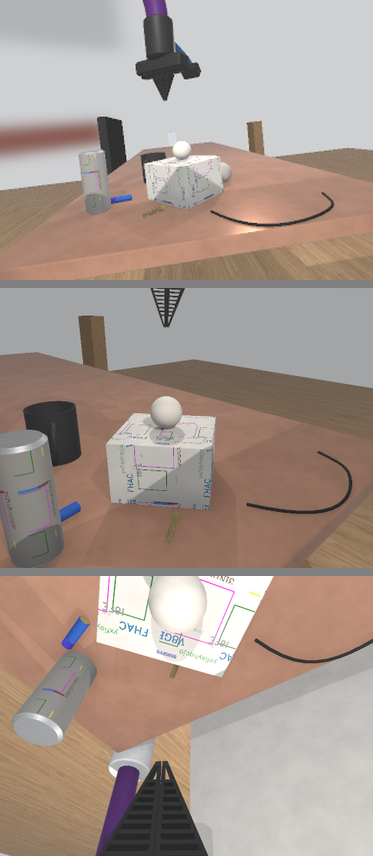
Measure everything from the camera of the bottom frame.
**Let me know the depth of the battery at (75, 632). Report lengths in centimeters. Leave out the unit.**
30.1

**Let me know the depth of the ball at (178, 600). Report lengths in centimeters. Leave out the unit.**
16.0

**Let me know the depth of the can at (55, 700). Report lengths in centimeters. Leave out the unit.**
26.3

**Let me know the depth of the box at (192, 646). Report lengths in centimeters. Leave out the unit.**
23.1

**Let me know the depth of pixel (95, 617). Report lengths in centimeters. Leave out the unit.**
30.1

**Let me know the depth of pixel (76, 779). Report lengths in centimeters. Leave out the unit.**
204.7

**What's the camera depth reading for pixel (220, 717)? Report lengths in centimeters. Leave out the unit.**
85.6

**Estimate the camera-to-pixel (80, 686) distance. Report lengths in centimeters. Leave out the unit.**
30.2

